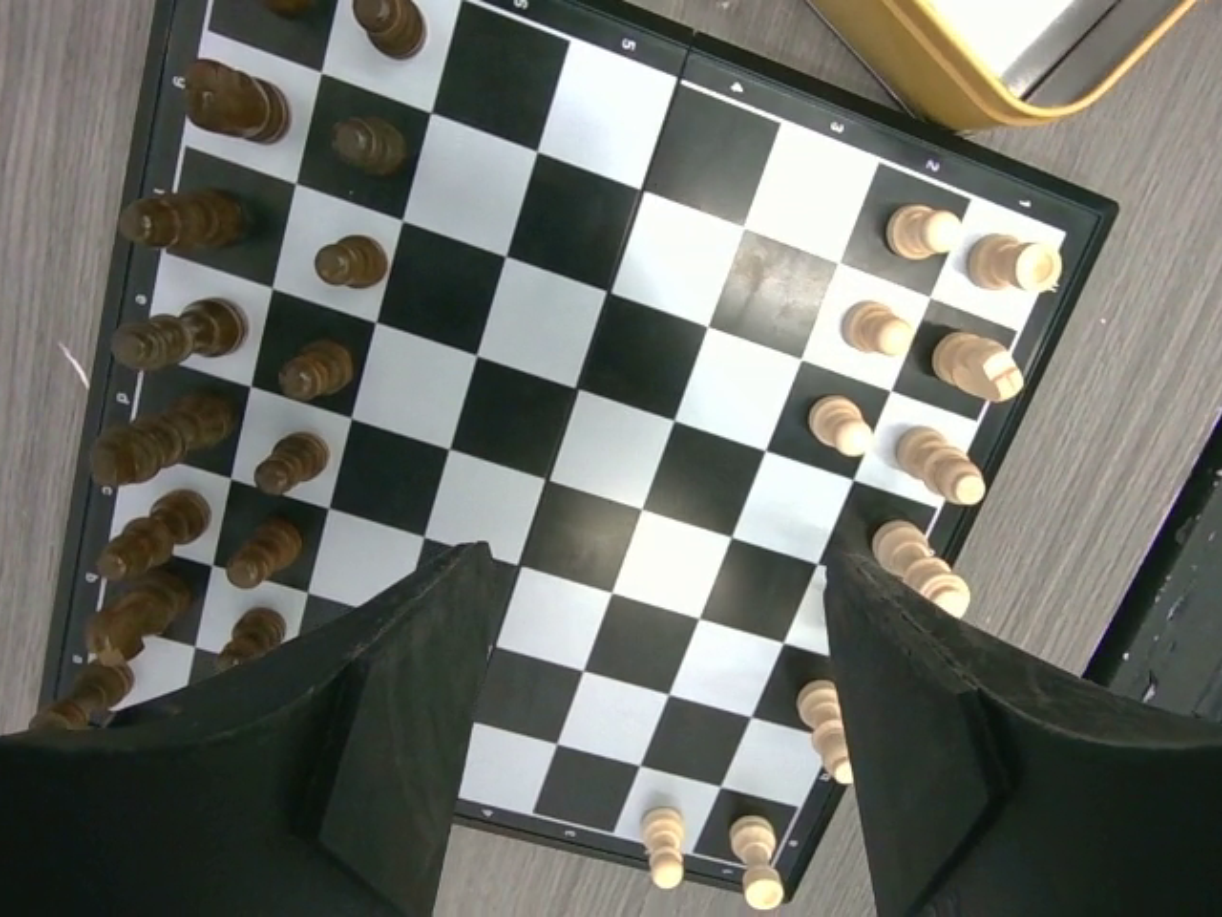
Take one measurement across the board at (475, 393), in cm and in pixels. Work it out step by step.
Real size ~ 28.5 cm
Edges: (110, 285), (963, 538)
Size in the image = sqrt((963 - 110)**2 + (538 - 285)**2) = 890 px
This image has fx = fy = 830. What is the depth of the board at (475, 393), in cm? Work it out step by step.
Depth = focal length * real size / size in the image = 830 * 28.5 / 890 = 26.6 cm
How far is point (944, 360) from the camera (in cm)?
25.7
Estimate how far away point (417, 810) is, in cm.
10.7
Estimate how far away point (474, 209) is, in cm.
24.4
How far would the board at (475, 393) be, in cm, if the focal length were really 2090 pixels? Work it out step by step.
Depth = focal length * real size / size in the image = 2090 * 28.5 / 890 = 66.9 cm
